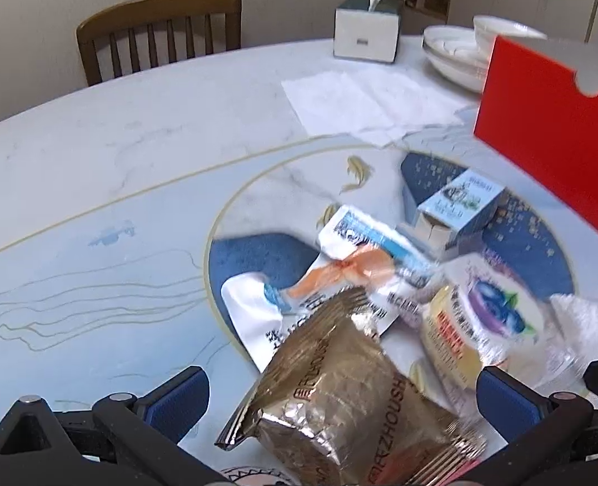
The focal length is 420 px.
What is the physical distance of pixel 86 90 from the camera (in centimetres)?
48.8

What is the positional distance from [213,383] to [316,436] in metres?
0.08

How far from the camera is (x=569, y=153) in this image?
11.03 inches

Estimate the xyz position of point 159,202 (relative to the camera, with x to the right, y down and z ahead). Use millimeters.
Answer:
(-105, -31, 299)

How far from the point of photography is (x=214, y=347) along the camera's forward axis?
208mm

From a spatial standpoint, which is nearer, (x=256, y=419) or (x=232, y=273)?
(x=256, y=419)

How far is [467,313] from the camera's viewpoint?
0.17 meters

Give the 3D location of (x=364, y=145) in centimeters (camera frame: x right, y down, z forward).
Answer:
(5.6, -8.5, 35.5)

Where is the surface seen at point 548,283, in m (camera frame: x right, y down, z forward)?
(0.161, 0.025, 0.235)

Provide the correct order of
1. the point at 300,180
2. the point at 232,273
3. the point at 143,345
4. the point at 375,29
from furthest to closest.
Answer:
the point at 375,29, the point at 300,180, the point at 232,273, the point at 143,345

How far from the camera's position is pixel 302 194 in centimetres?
30.2

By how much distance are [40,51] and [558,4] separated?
7.342 ft

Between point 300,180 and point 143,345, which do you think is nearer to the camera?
point 143,345

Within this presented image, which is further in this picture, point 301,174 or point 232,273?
point 301,174

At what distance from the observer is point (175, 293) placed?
0.23 metres

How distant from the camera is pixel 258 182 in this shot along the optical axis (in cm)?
31.5

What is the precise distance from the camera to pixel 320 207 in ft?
0.96

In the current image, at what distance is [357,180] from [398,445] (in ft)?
0.71

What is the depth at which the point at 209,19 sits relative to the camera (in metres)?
1.01

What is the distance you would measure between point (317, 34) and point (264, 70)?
90.0 centimetres

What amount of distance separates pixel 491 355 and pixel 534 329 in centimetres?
2.9

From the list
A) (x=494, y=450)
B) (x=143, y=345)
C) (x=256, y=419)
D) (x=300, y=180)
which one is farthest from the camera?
(x=300, y=180)

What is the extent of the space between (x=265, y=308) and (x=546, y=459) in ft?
0.51
